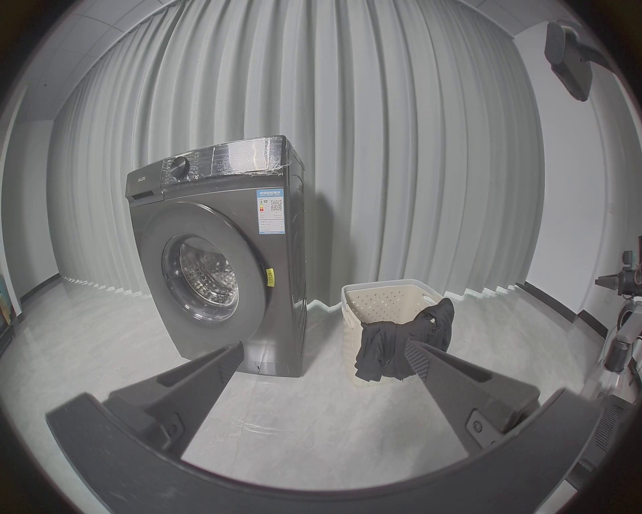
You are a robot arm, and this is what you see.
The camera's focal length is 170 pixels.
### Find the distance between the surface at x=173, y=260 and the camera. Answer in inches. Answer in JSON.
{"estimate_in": 18.8}

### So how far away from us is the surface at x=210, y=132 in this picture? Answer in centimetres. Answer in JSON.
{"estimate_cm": 78.4}

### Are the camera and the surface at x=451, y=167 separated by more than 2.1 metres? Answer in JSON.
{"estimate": false}

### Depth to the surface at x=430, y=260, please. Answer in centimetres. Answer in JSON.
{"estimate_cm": 104.0}

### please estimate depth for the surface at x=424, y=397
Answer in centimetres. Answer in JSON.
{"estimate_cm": 50.0}

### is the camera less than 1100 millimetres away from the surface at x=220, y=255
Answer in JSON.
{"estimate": true}

